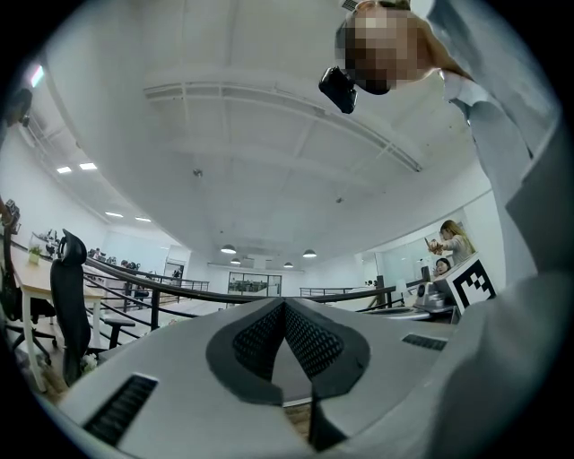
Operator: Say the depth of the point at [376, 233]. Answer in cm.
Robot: 384.8 centimeters.
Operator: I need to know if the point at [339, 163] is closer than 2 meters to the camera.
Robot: No.
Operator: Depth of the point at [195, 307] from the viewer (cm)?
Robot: 477.3 centimeters.
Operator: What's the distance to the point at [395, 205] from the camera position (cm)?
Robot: 323.2 centimeters.
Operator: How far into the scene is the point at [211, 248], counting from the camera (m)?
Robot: 6.379 meters.
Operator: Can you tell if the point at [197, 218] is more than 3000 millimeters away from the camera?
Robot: Yes.
